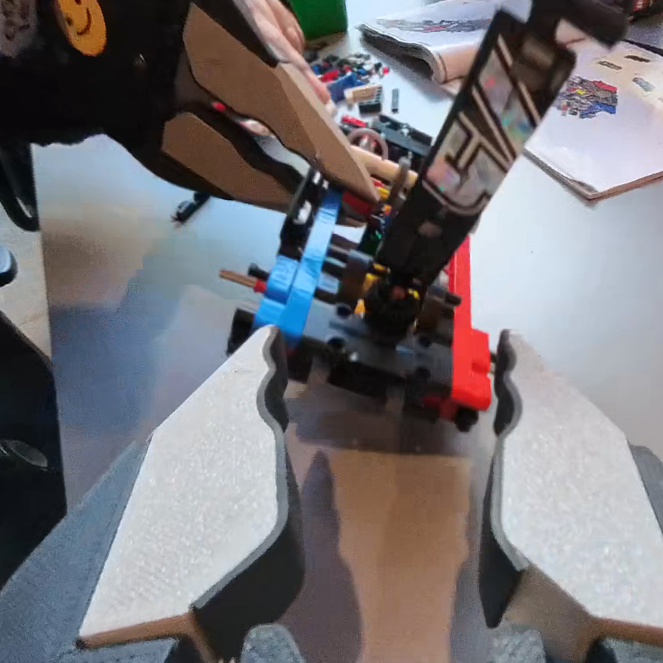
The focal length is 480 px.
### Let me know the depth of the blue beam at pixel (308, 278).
approx. 17.9 cm

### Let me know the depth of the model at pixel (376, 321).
approx. 17.0 cm

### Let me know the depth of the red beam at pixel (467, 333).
approx. 17.8 cm

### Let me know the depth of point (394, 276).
approx. 16.1 cm

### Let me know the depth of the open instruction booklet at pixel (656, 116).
approx. 38.0 cm

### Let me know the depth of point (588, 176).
approx. 33.9 cm

